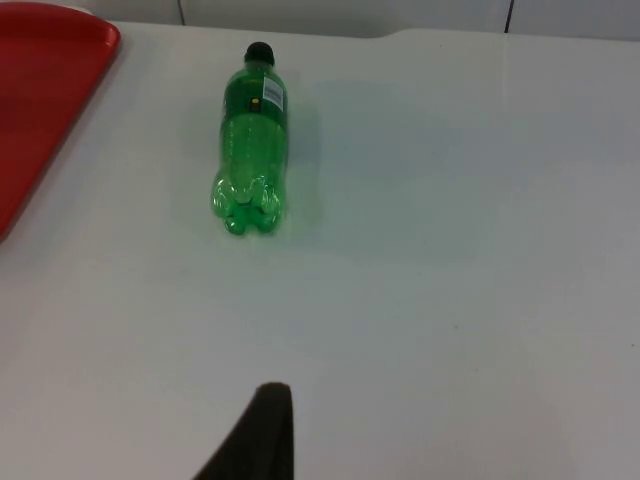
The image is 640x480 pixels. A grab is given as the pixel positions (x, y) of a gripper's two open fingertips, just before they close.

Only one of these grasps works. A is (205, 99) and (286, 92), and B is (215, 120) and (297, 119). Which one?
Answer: B

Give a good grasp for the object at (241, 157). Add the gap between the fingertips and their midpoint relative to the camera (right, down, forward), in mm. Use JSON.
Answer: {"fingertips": [[210, 146], [298, 145]], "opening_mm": 80, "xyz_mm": [-59, -101, 554]}

